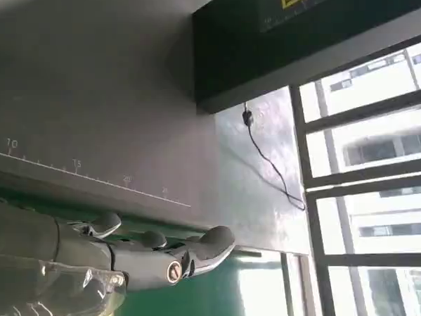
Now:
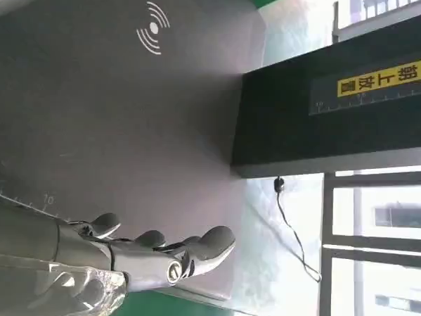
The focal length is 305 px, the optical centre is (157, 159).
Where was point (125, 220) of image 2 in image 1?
[97, 159]
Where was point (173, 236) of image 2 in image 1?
[151, 173]
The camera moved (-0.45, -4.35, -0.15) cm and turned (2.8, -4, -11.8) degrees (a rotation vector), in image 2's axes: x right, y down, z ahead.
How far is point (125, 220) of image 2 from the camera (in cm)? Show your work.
Same point in image 1: (97, 159)
Lens distortion: small
Without the rotation = (97, 159) rotated by (-2.8, 4, 11.8) degrees = (118, 164)
Shift in y = 164 - 220 = -56 px
Pixels from centre = 164 - 159 = 5 px
Depth = (focal length × move down - pixels from centre × move ahead) / shift = (305 × (-4.35) - 5 × (-0.15)) / (-56) = (-1326.75 - (-0.75)) / (-56) = -1326 / (-56) = 23.7 cm
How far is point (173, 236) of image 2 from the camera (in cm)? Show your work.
Same point in image 1: (151, 173)
Lens distortion: small
Without the rotation = (151, 173) rotated by (-2.8, 4, 11.8) degrees = (168, 189)
Shift in y = 189 - 236 = -47 px
Pixels from centre = 189 - 159 = 30 px
Depth = (focal length × move down - pixels from centre × move ahead) / shift = (305 × (-4.35) - 30 × (-0.15)) / (-47) = (-1326.75 - (-4.5)) / (-47) = -1322.25 / (-47) = 28.1 cm
